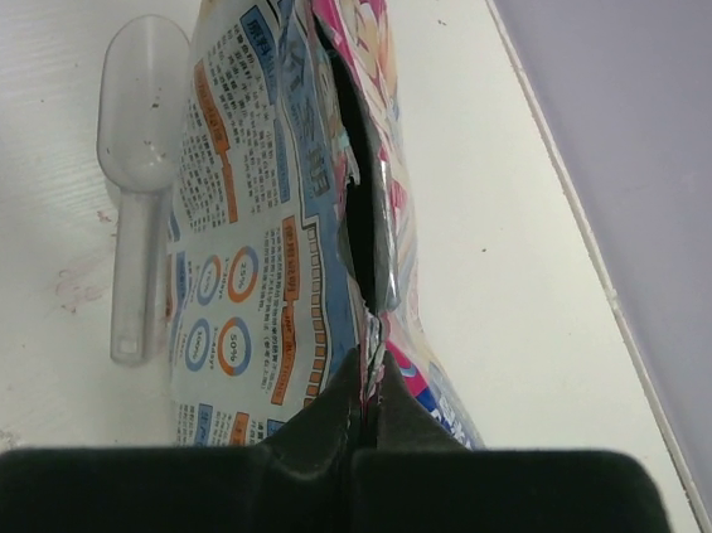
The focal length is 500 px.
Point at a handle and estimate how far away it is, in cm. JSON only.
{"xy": [141, 209], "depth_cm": 35.1}
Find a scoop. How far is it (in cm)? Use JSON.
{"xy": [144, 78], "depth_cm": 36.0}
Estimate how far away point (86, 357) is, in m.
0.330
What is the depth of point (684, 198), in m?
0.465
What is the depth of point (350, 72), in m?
0.141
